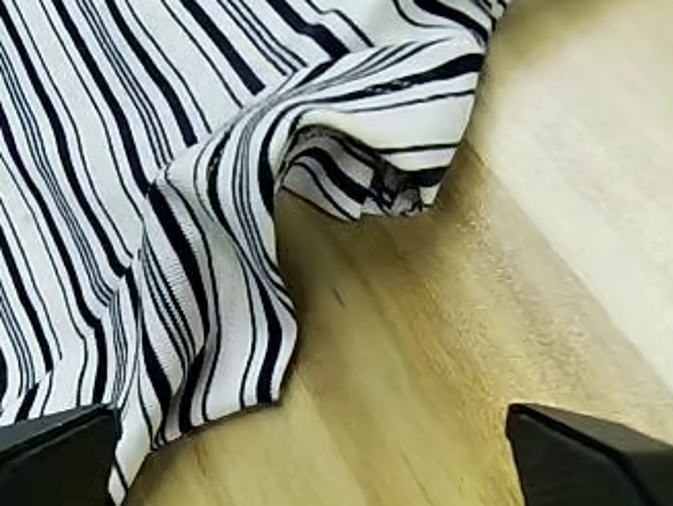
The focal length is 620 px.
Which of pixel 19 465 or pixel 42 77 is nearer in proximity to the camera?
pixel 19 465

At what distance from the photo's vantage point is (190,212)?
0.15 meters

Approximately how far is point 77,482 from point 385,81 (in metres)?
0.10

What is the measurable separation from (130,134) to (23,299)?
56mm

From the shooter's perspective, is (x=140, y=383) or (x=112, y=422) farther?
(x=140, y=383)

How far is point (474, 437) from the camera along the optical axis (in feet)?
0.38

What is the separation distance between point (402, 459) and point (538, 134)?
7.1cm

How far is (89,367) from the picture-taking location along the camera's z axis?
158mm

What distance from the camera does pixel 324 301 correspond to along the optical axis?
0.462 feet

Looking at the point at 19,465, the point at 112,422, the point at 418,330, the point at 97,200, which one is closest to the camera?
the point at 19,465

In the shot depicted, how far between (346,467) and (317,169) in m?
0.07

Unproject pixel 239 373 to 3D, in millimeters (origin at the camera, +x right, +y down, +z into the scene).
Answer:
(-22, 27, 140)

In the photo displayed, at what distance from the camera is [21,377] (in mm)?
168

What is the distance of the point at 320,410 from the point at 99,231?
0.09 m

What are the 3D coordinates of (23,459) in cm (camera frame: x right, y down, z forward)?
(-3.5, 2.3, 6.7)

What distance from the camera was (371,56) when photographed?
0.15 meters

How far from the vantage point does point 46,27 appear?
0.22 metres

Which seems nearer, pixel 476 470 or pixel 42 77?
pixel 476 470

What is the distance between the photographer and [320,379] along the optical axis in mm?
134

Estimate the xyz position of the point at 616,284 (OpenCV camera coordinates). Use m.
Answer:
(0.051, 0.006, 0.117)

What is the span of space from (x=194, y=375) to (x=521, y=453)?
7.9 centimetres

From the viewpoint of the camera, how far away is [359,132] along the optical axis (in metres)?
0.13

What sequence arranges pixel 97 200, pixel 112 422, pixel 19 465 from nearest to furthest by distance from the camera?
pixel 19 465 → pixel 112 422 → pixel 97 200
